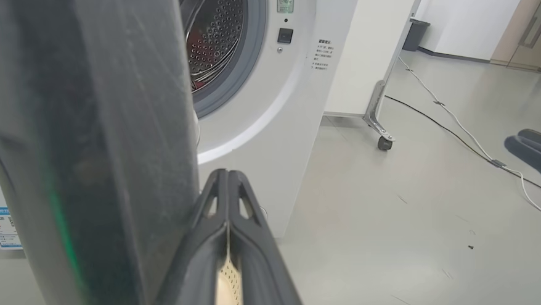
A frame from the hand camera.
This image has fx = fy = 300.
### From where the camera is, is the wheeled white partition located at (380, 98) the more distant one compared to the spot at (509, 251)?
yes

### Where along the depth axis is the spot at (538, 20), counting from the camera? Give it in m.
3.210 meters

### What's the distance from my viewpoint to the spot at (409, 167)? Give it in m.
1.188 meters

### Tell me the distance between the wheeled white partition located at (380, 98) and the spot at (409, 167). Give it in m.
0.320 meters

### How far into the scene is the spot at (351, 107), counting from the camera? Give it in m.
1.304 meters

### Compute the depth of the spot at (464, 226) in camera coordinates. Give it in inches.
37.4 inches

